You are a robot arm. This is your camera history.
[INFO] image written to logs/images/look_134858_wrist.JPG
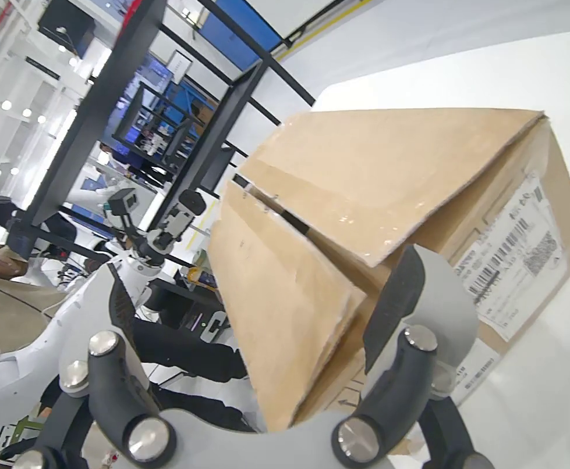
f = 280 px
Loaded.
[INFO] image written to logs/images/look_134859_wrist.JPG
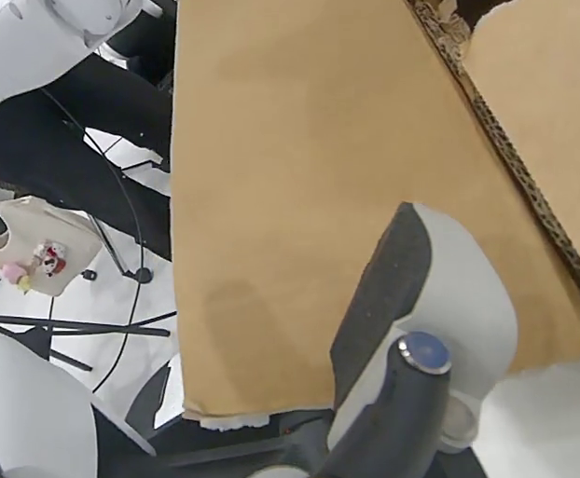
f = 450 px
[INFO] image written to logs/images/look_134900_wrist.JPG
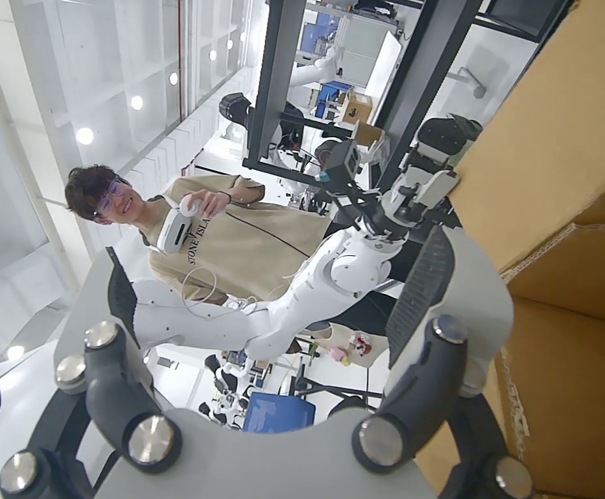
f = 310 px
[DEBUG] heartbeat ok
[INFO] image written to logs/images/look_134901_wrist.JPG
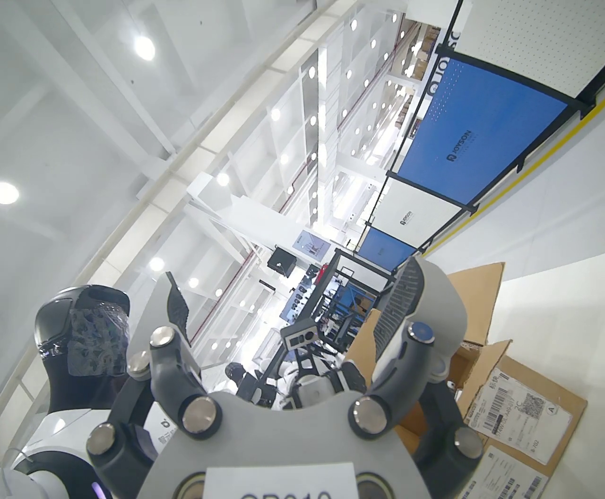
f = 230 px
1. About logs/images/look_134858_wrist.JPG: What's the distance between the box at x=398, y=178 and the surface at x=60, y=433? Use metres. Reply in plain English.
It comes to 0.190 m.
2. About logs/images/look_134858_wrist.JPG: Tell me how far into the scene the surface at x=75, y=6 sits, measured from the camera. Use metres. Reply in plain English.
I'd say 2.776 m.
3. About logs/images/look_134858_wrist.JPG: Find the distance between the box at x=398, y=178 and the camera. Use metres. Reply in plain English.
The depth is 0.178 m.
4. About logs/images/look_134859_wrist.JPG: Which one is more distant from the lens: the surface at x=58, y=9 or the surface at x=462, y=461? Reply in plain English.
Probably the surface at x=58, y=9.
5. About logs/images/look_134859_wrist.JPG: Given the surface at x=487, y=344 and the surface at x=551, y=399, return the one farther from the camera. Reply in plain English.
The surface at x=551, y=399 is the farther one.
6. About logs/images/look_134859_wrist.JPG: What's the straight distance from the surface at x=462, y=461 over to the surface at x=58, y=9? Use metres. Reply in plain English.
Roughly 0.483 m in a straight line.
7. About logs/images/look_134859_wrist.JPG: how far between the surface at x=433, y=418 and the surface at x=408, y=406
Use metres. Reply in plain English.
Close to 0.004 m.
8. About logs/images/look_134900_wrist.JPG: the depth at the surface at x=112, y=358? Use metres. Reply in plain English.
Somewhere near 0.073 m.
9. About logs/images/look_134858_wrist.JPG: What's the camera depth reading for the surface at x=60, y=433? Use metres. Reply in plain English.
0.066 m or so.
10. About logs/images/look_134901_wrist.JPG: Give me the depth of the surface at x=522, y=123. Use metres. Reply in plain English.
The surface at x=522, y=123 sits about 1.814 m away.
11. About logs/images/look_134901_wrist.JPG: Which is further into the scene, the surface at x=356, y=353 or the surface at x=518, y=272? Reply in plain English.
The farther one is the surface at x=518, y=272.
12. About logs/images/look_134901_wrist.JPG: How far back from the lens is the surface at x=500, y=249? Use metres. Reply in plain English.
Depth: 1.792 m.
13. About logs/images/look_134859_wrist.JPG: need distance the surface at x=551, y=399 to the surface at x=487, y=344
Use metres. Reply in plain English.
I'd say 0.228 m.
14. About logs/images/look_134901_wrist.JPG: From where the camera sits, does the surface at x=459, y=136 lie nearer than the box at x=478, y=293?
No.
